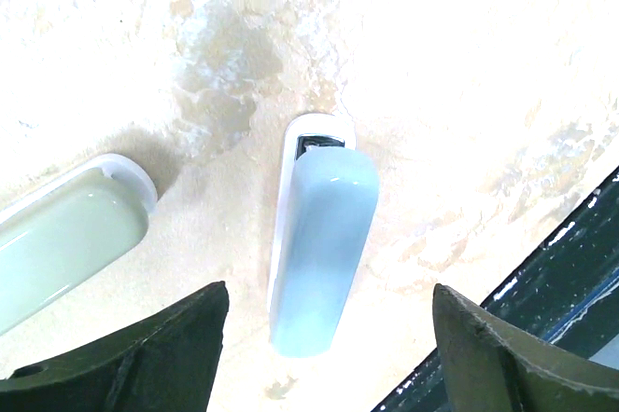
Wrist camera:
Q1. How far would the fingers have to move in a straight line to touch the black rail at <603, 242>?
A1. 7 inches.

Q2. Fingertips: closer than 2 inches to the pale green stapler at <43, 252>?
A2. No.

